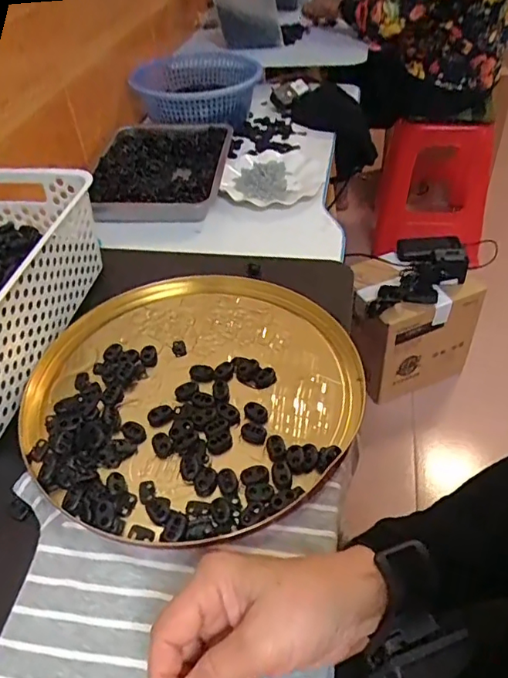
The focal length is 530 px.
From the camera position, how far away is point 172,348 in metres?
0.516

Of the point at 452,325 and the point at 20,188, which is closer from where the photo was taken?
the point at 20,188

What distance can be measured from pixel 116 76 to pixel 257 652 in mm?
1088

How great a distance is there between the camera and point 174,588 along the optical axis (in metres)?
0.355

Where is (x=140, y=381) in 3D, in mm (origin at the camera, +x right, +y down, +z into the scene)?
(-106, 40, 488)

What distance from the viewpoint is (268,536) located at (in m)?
0.377

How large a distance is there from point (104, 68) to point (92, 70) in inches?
1.10

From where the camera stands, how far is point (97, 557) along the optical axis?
37.3cm

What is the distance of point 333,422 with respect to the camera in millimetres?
438

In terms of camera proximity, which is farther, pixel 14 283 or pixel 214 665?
pixel 14 283

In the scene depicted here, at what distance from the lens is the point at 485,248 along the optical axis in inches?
53.65

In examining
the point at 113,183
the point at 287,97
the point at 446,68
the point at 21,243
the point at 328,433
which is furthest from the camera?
the point at 446,68

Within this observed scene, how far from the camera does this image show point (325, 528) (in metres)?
0.378

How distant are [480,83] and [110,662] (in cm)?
169.0

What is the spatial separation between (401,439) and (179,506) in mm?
1211

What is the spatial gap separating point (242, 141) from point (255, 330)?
697mm

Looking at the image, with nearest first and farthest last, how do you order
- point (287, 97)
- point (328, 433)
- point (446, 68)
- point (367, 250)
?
1. point (328, 433)
2. point (287, 97)
3. point (446, 68)
4. point (367, 250)

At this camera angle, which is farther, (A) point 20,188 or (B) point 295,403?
(A) point 20,188

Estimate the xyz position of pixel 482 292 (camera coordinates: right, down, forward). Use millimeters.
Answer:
(555, -114, 1278)

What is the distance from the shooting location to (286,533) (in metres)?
0.377

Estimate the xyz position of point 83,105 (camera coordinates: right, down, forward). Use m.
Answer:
(-0.337, -0.462, 1.040)

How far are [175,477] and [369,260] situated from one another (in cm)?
101.6

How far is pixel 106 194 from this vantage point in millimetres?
912
